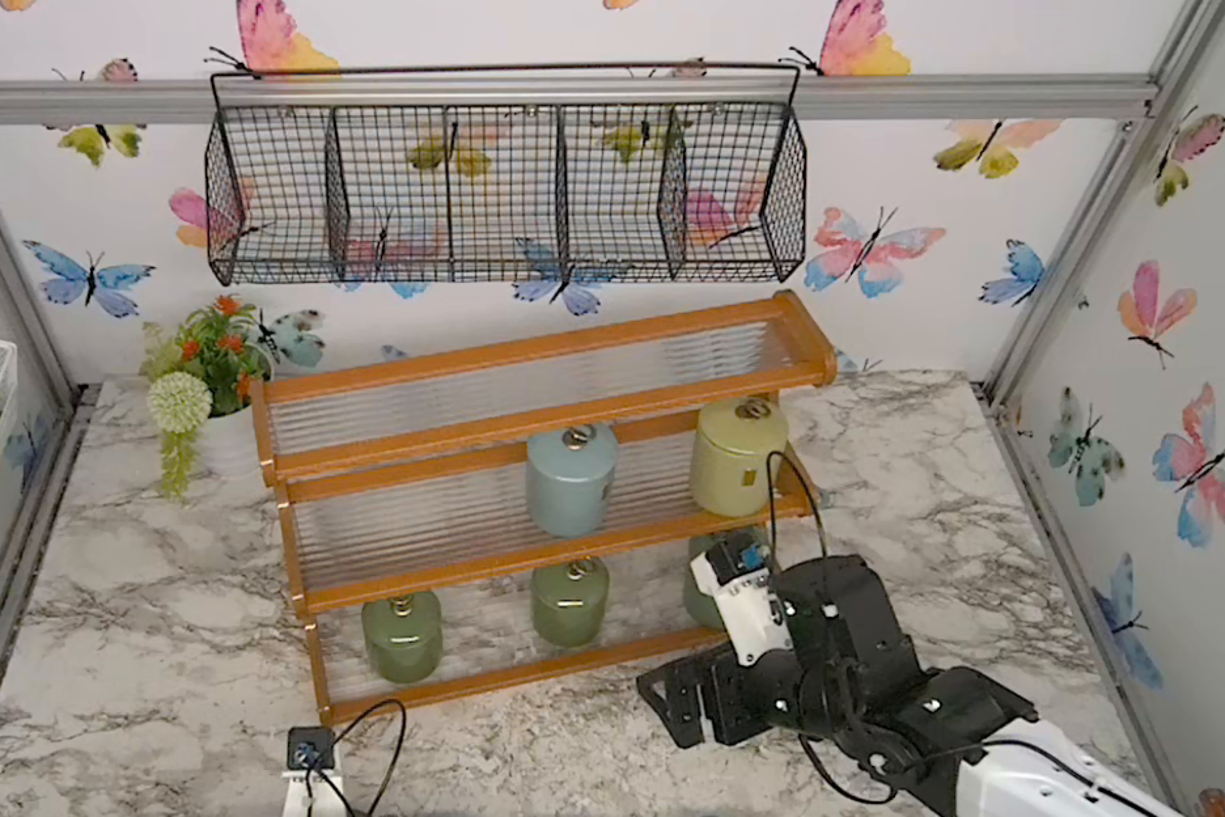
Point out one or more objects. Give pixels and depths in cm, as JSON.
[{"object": "artificial flower plant", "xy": [206, 362], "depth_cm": 105.3}]
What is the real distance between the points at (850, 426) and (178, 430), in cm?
78.2
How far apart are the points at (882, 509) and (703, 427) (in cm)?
35.9
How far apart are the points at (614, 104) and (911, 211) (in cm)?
37.5
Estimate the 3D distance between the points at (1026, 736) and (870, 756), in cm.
8.6
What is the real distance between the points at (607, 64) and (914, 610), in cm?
63.2
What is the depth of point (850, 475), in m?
1.15
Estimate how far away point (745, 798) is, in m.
0.91
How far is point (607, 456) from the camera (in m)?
0.86
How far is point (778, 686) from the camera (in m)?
0.70
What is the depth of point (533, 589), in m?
0.96
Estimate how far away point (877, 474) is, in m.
1.15
